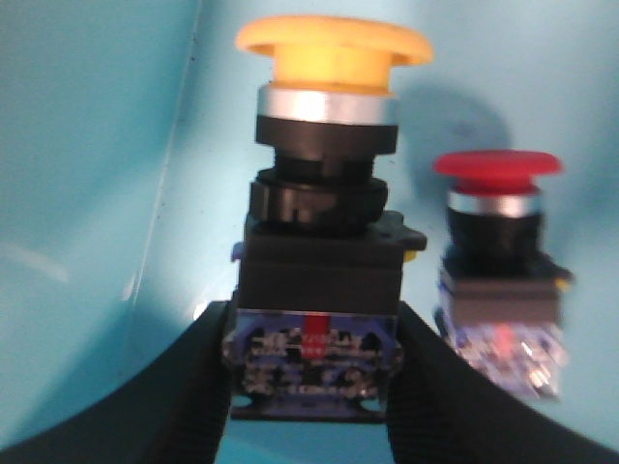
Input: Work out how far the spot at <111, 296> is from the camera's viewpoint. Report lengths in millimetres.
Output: 189 millimetres.
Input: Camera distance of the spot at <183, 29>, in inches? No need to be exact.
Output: 7 inches.
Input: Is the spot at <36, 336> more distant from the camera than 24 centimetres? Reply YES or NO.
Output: NO.
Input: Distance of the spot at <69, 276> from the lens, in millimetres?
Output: 160 millimetres.
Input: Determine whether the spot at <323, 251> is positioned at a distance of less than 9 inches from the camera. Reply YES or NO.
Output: YES.
